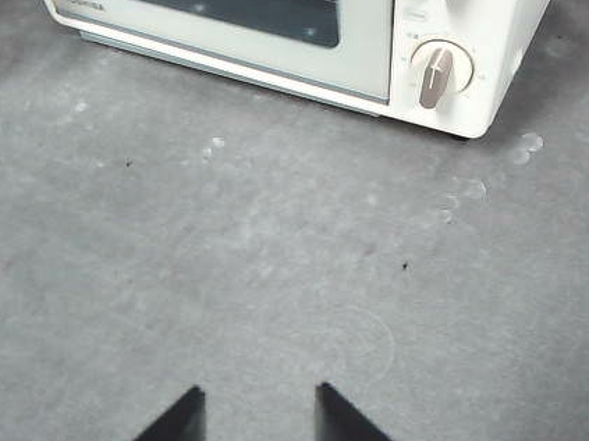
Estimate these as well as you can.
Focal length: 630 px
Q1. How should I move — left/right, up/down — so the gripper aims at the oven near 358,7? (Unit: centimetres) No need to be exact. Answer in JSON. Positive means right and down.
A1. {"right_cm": 6, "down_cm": -7}

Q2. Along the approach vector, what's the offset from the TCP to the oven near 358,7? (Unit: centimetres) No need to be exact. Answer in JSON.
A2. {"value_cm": 29}

